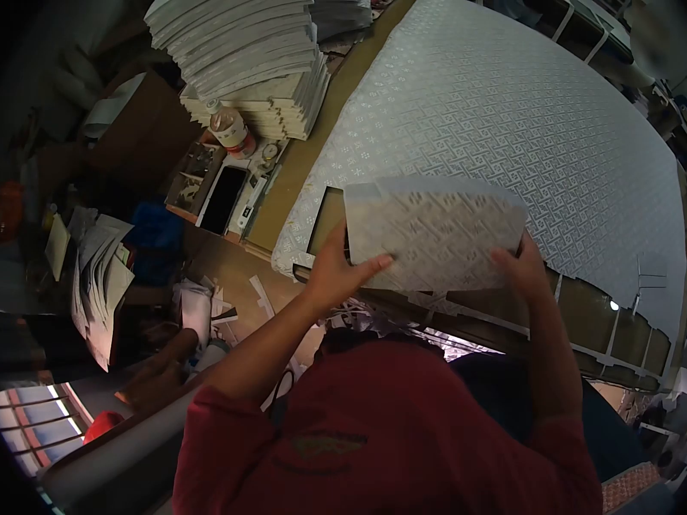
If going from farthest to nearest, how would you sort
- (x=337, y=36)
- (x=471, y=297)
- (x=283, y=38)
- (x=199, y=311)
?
1. (x=199, y=311)
2. (x=337, y=36)
3. (x=471, y=297)
4. (x=283, y=38)

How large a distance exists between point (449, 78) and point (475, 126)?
0.169 meters

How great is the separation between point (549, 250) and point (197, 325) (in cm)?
166.0

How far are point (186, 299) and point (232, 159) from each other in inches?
45.27

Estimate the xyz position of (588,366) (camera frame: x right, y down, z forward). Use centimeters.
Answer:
(61.5, 28.9, 40.4)

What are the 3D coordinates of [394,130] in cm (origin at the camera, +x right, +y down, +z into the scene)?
(10.8, -27.9, 52.4)

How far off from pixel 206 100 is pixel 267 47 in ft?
0.586

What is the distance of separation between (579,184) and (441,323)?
1.738ft

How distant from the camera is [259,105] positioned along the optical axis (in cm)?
44.4

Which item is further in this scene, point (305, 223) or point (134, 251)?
point (134, 251)

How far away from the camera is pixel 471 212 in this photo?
0.315 meters

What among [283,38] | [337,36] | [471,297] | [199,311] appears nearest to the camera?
[283,38]

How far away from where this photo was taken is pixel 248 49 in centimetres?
35.2

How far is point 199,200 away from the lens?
55.5 centimetres

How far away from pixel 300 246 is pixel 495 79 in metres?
0.687

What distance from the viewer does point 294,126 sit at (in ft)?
1.649

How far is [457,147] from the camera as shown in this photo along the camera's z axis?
0.502m

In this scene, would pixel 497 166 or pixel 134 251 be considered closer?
pixel 497 166

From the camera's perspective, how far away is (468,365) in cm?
69.2

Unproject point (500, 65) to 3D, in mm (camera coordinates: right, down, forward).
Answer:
(460, -580, 526)

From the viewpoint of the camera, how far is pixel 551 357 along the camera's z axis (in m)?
0.271

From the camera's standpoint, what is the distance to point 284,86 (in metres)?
0.422
